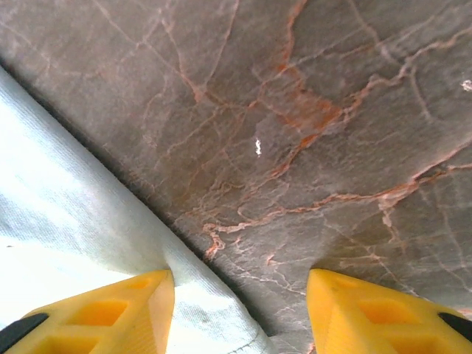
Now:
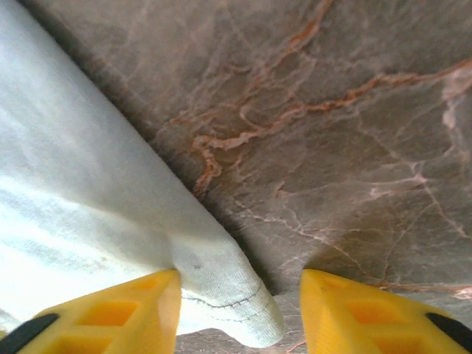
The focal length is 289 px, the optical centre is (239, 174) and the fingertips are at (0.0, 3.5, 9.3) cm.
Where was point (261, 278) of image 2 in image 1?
[259, 325]
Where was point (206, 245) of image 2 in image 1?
[212, 301]
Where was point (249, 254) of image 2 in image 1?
[249, 305]
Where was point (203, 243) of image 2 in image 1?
[210, 299]
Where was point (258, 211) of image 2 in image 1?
[255, 273]
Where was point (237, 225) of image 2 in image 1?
[238, 283]
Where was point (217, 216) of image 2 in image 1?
[221, 276]
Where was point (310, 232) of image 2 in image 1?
[297, 289]
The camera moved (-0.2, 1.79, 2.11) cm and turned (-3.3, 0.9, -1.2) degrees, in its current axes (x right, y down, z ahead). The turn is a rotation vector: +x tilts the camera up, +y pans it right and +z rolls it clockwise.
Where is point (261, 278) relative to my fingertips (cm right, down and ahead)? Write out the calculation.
Match in image 1: (259, 325)
Lens distortion: small
Without the rotation = (259, 325) rotated by (3.3, -0.9, 1.2) degrees = (251, 305)
Disparity in y = 305 − 278 = 27 px
Pixels from centre = 305 − 174 = 131 px
Depth = (focal length × move down − pixels from centre × move ahead) / disparity = (289 × 1.79 − 131 × 2.11) / 27 = (517.31 − 276.41) / 27 = 240.9 / 27 = 8.9 cm
Right of the camera = (x − centre x) × depth / focal length = (261 − 239) × 8.9 / 289 = 0.7 cm
Down from the camera = (y − centre y) × depth / focal length = (278 − 174) × 8.9 / 289 = 3.2 cm
Offset = (right, down, depth) − fingertips = (0.7, 3.2, 8.9) − (0.0, 3.5, 9.3) = (0.7, -0.3, -0.4) cm
If I closed now, would that point be between the fingertips? yes
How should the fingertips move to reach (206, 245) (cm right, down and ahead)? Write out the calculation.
Match in image 1: (212, 301)
Lens distortion: small
Without the rotation = (212, 301) rotated by (3.3, -0.9, 1.2) degrees = (206, 281)
Disparity in y = 281 − 245 = 36 px
Pixels from centre = 281 − 174 = 107 px
Depth = (focal length × move down − pixels from centre × move ahead) / disparity = (289 × 1.79 − 107 × 2.11) / 36 = (517.31 − 225.77) / 36 = 291.54 / 36 = 8.1 cm
Right of the camera = (x − centre x) × depth / focal length = (206 − 239) × 8.1 / 289 = -0.9 cm
Down from the camera = (y − centre y) × depth / focal length = (245 − 174) × 8.1 / 289 = 2.0 cm
Offset = (right, down, depth) − fingertips = (-0.9, 2.0, 8.1) − (0.0, 3.5, 9.3) = (-0.9, -1.5, -1.2) cm
If I closed now, would that point be between the fingertips? no
